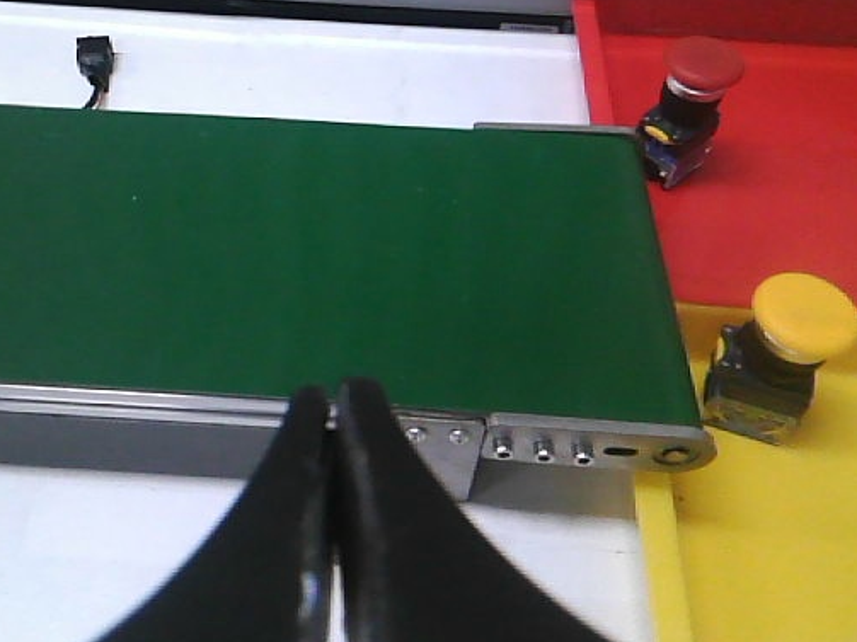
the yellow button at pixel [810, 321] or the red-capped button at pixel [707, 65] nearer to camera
The yellow button

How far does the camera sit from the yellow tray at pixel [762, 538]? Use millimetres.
338 mm

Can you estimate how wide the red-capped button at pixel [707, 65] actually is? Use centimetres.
3.6 cm

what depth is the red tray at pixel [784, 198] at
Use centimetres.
45.7 cm

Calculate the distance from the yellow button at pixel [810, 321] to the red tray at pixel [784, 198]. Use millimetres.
164 mm

